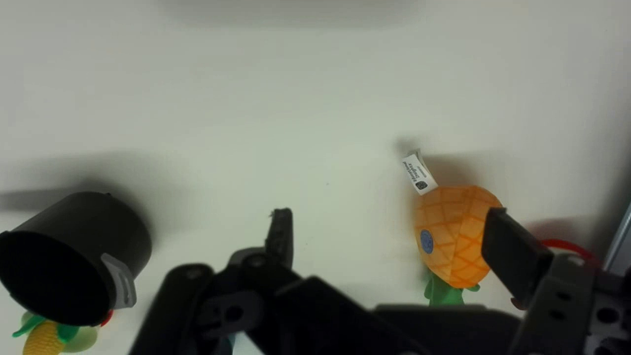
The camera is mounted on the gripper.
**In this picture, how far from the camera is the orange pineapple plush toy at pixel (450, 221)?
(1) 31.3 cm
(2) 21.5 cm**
(1)

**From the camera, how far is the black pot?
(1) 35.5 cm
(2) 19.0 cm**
(1)

